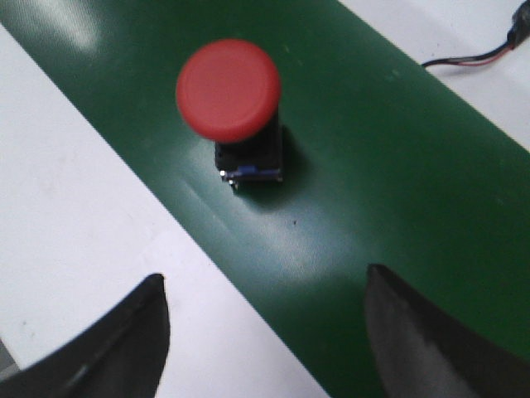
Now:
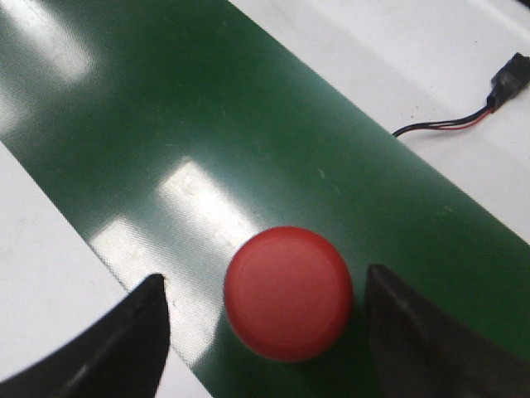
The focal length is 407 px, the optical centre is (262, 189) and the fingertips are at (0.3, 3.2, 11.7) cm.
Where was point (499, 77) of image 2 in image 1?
[520, 12]
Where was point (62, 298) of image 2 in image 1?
[102, 229]
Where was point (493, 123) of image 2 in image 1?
[513, 60]
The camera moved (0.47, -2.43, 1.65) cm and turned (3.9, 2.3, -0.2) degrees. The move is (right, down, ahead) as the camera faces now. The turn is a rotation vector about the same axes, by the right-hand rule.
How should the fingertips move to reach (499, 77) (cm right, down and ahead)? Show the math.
In image 1: (520, 12)
Lens distortion: small
With the camera's turn undone = (520, 12) rotated by (-3.9, -2.3, 0.2) degrees = (492, 49)
Shift in y = 49 - 77 = -28 px
Pixels from centre = 49 - 189 = -140 px
Depth = (focal length * move down - pixels from centre * move ahead) / shift = (407 * (-2.43) - (-140) * 1.65) / (-28) = (-989.01 - (-231)) / (-28) = -758.01 / (-28) = 27.1 cm
Right of the camera ~ 15.6 cm
Down from the camera ~ -7.4 cm
From the fingertips = (right, down, depth) - fingertips = (15.6, -7.4, 27.1) - (0.3, 3.2, 11.7) = (15.3, -10.6, 15.4) cm
Between the fingers? no
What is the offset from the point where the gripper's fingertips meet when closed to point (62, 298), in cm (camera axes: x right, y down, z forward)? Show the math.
In image 1: (102, 229)
Lens distortion: small
With the camera's turn undone = (102, 229) rotated by (-3.9, -2.3, 0.2) degrees = (81, 258)
Shift in y = 258 - 298 = -40 px
Pixels from centre = 258 - 189 = 69 px
Depth = (focal length * move down - pixels from centre * move ahead) / shift = (407 * (-2.43) - 69 * 1.65) / (-40) = (-989.01 - 113.85) / (-40) = -1102.86 / (-40) = 27.6 cm
Right of the camera = (x - centre x) * depth / focal length = (62 - 262) * 27.6 / 407 = -13.6 cm
Down from the camera = (y - centre y) * depth / focal length = (298 - 189) * 27.6 / 407 = 7.4 cm
From the fingertips = (right, down, depth) - fingertips = (-13.6, 7.4, 27.6) - (0.3, 3.2, 11.7) = (-13.9, 4.2, 15.9) cm
Between the fingers? no
